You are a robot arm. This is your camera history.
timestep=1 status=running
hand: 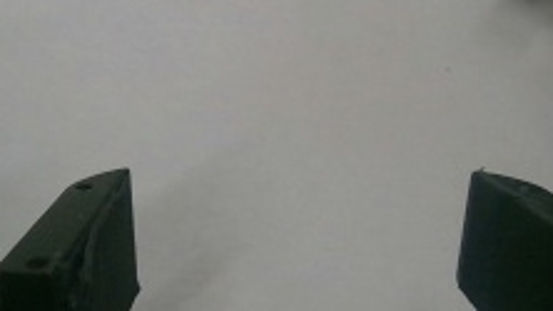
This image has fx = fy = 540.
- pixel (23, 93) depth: 16.3 cm
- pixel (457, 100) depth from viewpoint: 25.2 cm
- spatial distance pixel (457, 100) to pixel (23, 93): 18.2 cm
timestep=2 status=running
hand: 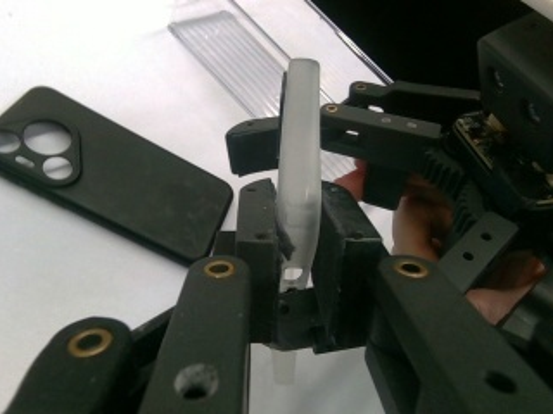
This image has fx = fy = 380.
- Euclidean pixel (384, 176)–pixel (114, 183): 17.4 cm
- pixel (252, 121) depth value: 16.8 cm
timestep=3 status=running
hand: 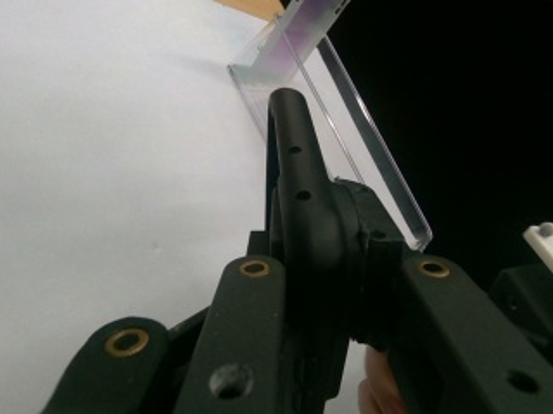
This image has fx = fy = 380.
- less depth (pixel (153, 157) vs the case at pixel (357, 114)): pixel (153, 157)
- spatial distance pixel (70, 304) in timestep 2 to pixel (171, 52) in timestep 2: 24.9 cm
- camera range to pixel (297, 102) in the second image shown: 10.3 cm
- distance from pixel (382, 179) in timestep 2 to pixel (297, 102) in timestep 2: 9.3 cm
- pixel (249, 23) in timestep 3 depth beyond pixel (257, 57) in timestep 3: 8.7 cm
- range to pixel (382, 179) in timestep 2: 18.4 cm
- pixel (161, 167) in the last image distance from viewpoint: 26.8 cm
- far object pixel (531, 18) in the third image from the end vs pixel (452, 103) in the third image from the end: pixel (531, 18) in the third image from the end
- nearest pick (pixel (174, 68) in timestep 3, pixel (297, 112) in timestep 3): pixel (297, 112) in timestep 3
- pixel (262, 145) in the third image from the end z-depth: 19.1 cm
